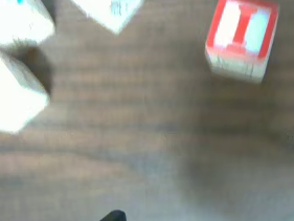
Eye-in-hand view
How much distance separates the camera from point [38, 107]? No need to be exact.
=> About 0.21 m from the camera.
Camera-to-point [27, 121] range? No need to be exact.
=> The camera is 0.22 m from point [27, 121].
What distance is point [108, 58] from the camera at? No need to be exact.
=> I'd estimate 0.21 m.
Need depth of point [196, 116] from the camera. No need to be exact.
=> 0.19 m from the camera.
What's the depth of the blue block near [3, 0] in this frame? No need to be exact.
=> Close to 0.20 m.
